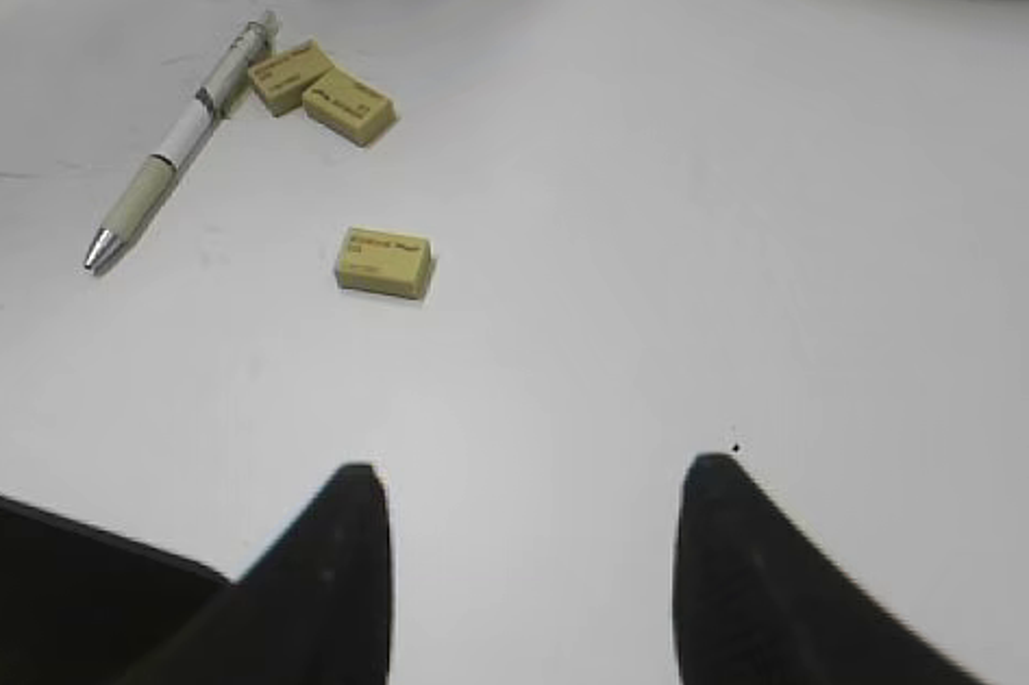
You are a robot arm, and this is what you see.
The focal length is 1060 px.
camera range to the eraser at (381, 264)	375 mm.
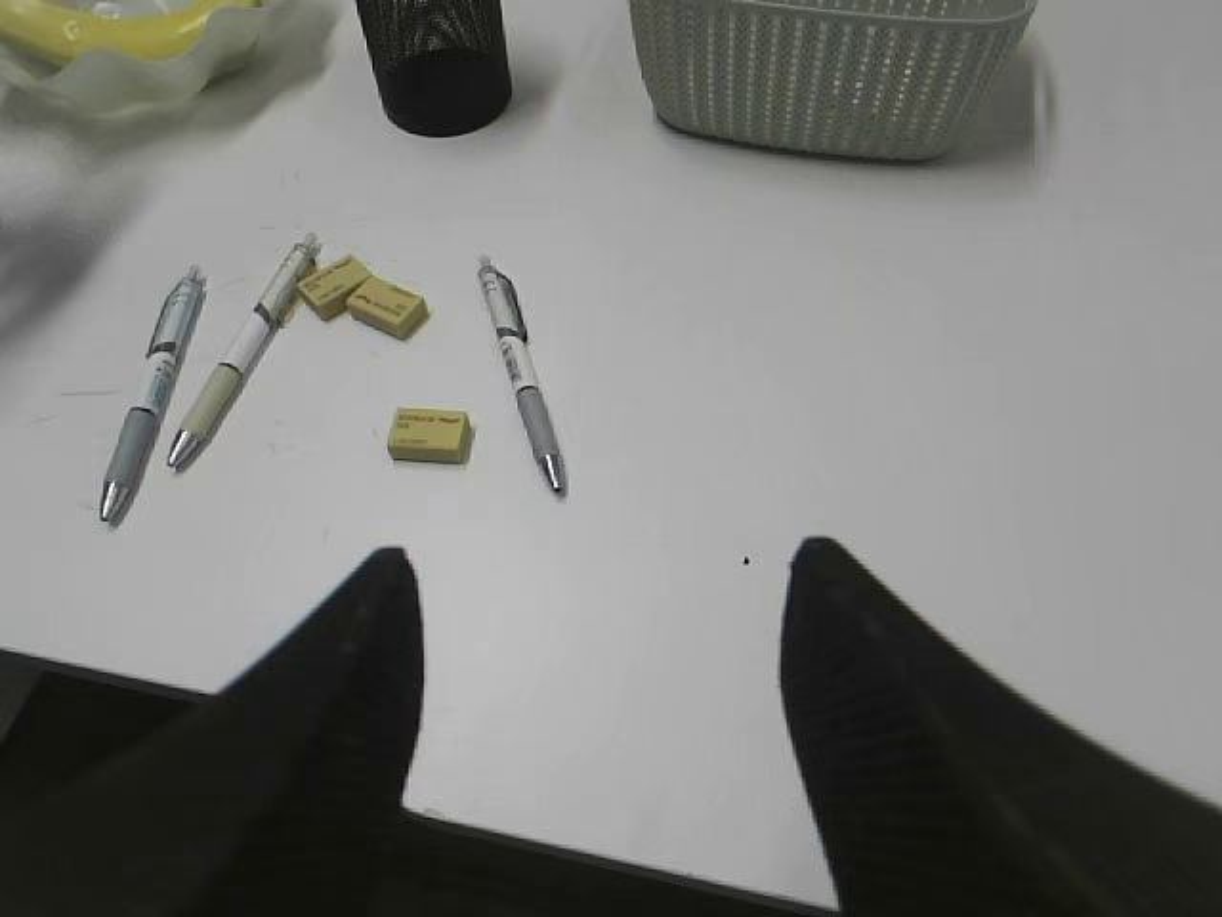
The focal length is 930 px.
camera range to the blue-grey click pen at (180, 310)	436 mm.
